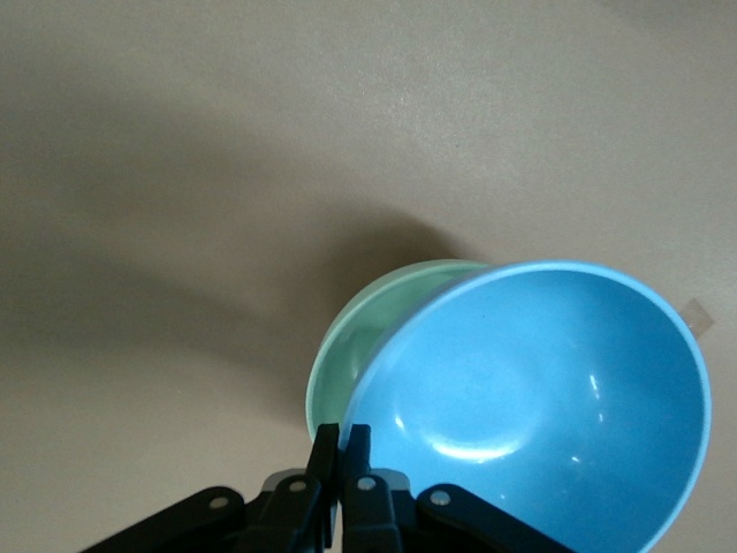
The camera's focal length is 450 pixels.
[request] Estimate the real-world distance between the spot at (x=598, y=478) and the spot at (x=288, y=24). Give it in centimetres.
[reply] Close to 23.0 centimeters.
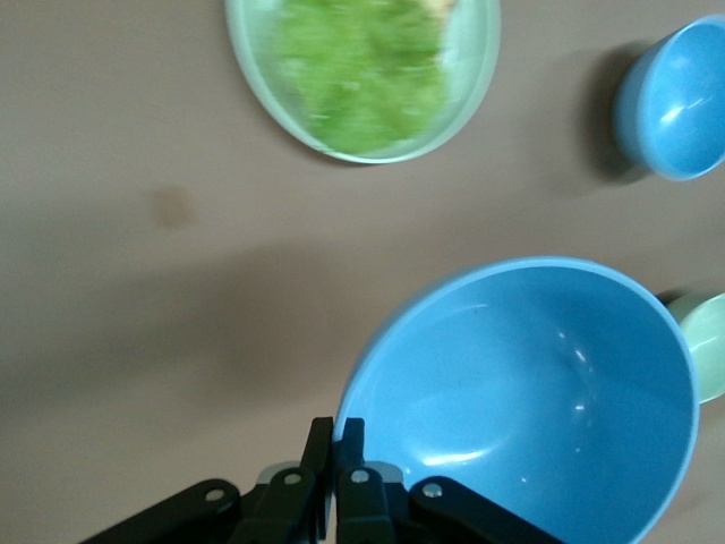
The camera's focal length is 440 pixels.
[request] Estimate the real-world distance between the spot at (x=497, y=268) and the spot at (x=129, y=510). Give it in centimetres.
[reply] Close to 38.9 centimeters.
